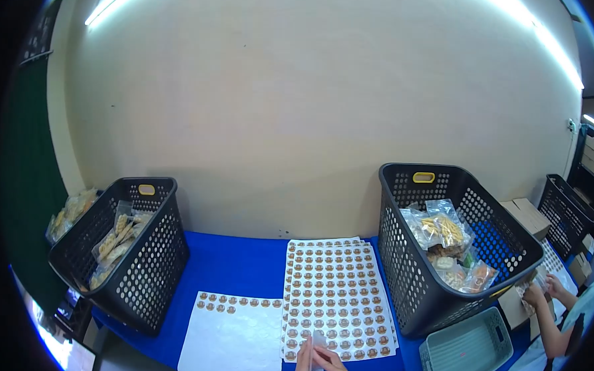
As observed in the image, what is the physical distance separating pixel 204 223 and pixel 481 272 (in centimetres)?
111.4

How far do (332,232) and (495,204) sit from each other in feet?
2.171

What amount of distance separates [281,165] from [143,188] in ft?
1.957

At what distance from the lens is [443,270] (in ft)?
1.553

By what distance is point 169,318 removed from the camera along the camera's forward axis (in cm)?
50.4

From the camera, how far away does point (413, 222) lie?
65.0 centimetres

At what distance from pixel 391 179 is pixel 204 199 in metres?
0.743

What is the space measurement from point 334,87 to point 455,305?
0.683 meters

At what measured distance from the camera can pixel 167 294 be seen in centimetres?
52.8

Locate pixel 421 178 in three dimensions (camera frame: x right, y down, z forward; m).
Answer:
(0.468, -0.025, 0.669)

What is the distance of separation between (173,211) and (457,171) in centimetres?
106.7

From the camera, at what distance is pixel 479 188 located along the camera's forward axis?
53.8cm

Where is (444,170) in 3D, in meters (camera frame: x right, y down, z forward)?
(0.572, -0.055, 0.642)

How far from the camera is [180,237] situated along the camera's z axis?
0.669 meters

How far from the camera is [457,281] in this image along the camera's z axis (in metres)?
0.448

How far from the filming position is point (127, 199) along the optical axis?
0.696 metres

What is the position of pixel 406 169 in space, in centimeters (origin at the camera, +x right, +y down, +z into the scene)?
(39.5, -5.5, 66.2)

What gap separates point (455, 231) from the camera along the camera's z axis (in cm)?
56.9
